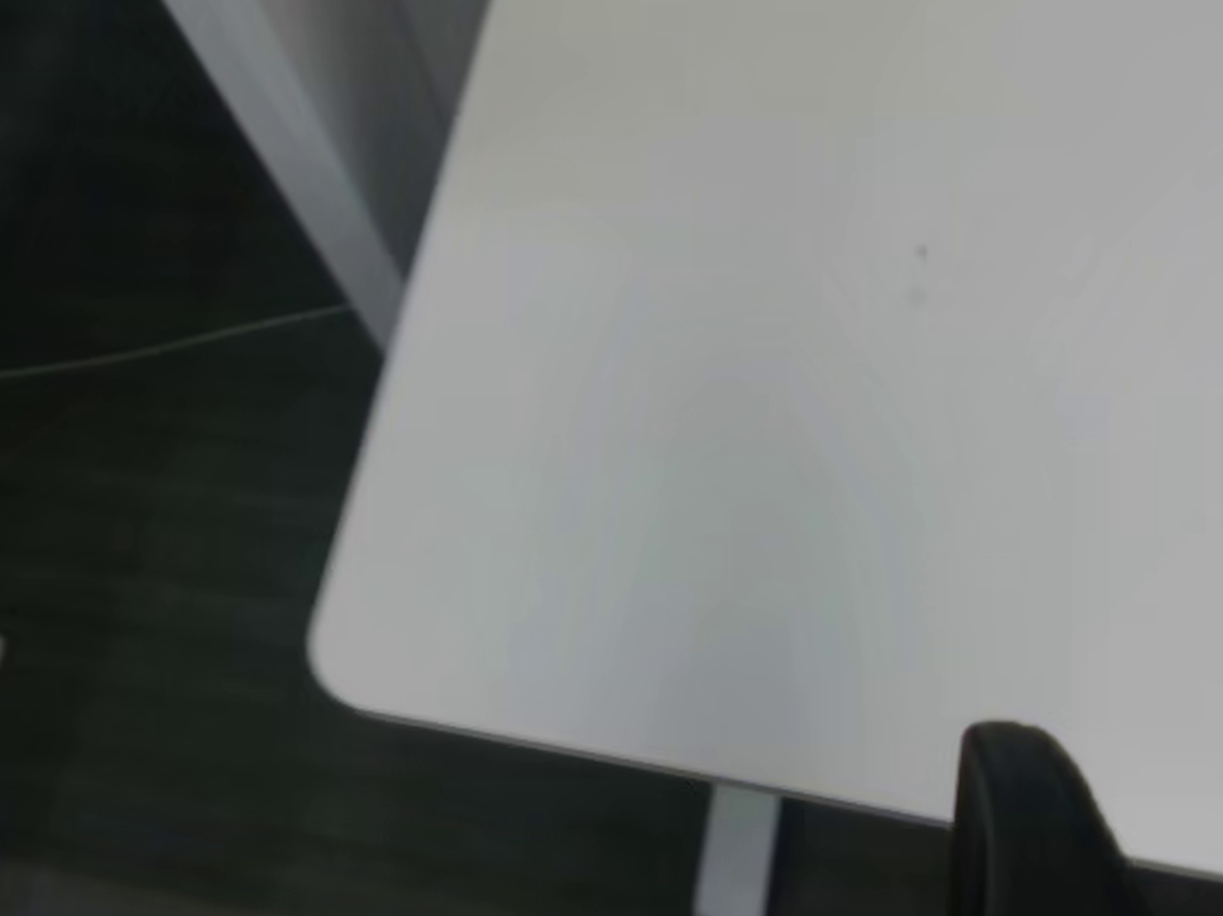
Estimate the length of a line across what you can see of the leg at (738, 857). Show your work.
True size: about 7.6 cm
Endpoints: (703, 852), (772, 862)
Apparent size = sqrt((772 - 703)^2 + (862 - 852)^2) = 70 px
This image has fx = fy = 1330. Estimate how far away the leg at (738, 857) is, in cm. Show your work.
Distance = focal length * true size / apparent size = 1330 * 7.6 / 70 = 144.4 cm
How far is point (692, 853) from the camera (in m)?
1.471
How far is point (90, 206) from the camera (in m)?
1.894
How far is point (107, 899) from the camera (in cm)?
153.5
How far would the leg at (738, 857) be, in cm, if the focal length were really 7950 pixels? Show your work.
Distance = focal length * true size / apparent size = 7950 * 7.6 / 70 = 863.1 cm
